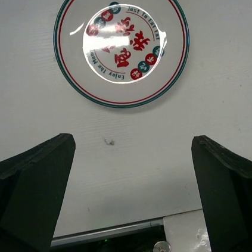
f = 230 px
By how much, and which way, is the red-character plate at (121, 39) off to the side of the gripper, in millimetres? A rough figure will do. Digits only. Positive means right.
-25

I need the approach-axis distance from the fingertips to the red-character plate at (121, 39). (Unit: millimetres) A rough figure will do. Digits only.
232

